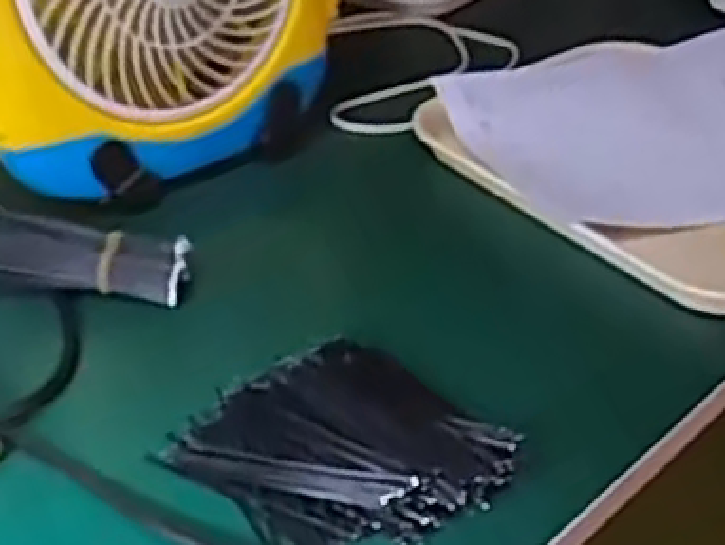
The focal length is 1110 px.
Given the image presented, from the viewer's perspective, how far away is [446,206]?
2.566 ft

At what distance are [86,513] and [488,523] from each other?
0.592ft

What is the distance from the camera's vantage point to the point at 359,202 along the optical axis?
81.1 cm

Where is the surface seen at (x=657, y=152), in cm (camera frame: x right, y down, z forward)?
(19.4, -7.8, 73.3)

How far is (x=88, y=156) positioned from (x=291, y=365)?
0.224 m

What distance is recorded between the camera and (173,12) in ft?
2.231

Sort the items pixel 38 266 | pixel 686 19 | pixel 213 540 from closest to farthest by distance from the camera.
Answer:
pixel 213 540 → pixel 38 266 → pixel 686 19

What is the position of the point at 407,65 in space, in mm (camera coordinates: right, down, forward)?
(46, -209, 1153)

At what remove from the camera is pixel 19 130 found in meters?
0.664

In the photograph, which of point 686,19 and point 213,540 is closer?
point 213,540

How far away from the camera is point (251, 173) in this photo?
0.814 m

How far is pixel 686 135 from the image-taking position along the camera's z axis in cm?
74.0

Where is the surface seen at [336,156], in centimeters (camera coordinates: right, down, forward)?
(-1.8, -8.2, 80.1)

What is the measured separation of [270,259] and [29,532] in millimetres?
372

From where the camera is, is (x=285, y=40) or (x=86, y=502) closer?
(x=86, y=502)

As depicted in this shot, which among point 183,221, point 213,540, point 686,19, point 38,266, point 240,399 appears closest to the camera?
point 213,540

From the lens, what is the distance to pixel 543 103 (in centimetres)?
75.9

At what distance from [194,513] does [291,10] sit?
375 millimetres

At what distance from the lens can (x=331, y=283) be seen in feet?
2.730

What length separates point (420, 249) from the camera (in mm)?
802

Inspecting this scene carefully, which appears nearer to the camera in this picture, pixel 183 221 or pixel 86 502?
pixel 86 502

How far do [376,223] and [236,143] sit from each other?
0.126 meters

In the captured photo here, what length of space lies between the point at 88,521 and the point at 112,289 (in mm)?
170
